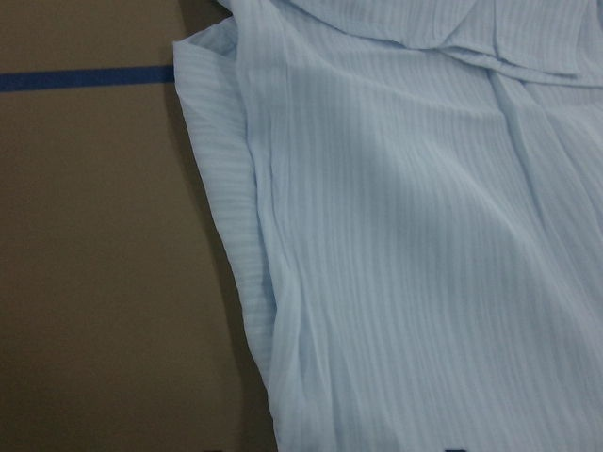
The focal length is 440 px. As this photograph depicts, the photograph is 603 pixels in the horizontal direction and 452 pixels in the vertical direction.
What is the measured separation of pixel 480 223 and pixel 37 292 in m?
0.20

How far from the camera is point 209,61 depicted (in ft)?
0.72

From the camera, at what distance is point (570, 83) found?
0.871 ft

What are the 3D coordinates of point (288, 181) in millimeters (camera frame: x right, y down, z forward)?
(-6, -23, 210)

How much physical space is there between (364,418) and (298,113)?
0.14 m

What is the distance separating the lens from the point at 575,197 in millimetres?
240

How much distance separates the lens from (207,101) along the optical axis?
214mm

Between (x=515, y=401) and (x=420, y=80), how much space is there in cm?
17.1

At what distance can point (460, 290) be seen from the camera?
0.21 meters

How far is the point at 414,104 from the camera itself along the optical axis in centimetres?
23.8

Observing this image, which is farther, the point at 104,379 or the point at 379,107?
the point at 379,107

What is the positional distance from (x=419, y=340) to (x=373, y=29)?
172mm

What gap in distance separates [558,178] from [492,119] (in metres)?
0.05

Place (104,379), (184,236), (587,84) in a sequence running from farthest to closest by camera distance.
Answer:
(587,84) → (184,236) → (104,379)

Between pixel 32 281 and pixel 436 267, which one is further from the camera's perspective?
pixel 436 267

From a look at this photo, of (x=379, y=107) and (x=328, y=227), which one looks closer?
(x=328, y=227)

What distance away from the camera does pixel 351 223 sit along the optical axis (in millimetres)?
210

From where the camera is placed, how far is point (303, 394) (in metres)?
0.18

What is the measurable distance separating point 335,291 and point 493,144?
0.405ft

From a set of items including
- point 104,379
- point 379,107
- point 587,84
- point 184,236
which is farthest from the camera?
point 587,84

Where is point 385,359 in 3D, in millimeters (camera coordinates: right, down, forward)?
(37, 58, 195)

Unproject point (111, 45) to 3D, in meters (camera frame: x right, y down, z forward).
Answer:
(-0.095, -0.091, 0.217)

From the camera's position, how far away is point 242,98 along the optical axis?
0.709 feet
